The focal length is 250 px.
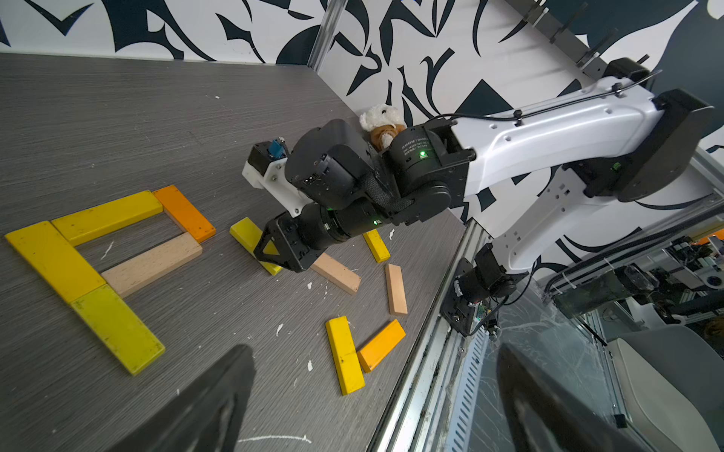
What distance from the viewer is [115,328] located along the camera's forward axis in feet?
0.795

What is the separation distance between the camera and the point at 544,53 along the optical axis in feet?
2.001

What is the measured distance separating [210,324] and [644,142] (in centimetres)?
51.5

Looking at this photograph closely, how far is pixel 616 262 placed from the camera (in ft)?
2.147

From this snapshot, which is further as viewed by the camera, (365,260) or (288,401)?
(365,260)

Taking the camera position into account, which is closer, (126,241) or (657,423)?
(126,241)

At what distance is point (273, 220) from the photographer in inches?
11.28

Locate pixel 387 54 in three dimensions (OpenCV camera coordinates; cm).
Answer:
(5.9, -48.6, 80.0)

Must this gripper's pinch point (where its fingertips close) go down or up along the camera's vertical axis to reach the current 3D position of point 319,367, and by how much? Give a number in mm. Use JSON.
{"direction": "down", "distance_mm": 137}

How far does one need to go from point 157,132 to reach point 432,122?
43.8 centimetres

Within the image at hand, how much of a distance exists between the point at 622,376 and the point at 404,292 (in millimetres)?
788

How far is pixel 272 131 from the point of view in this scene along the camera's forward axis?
564 millimetres

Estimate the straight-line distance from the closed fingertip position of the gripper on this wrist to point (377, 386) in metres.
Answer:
0.322

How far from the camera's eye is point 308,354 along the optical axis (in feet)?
1.108

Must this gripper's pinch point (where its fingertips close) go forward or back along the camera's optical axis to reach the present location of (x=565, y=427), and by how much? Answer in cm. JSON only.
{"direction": "back", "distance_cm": 3.3}

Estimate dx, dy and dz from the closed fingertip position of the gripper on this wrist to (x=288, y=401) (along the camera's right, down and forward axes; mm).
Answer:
(-95, 153, 201)

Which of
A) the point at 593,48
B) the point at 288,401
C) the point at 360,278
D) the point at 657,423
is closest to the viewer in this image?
the point at 288,401

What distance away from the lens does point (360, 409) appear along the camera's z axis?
334 millimetres

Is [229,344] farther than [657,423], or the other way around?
[657,423]

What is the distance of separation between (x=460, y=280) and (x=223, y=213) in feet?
1.589

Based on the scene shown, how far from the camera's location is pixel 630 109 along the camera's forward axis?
0.792 ft

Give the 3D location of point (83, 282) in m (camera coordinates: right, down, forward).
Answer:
(-0.283, 0.060, 0.250)

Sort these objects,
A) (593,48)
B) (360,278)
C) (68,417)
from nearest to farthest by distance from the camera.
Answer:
(68,417) → (360,278) → (593,48)

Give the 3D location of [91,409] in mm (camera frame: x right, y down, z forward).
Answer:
(-242, 157, 220)

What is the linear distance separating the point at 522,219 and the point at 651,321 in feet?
3.555

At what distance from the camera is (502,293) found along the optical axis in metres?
0.500

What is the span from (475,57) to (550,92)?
0.207m
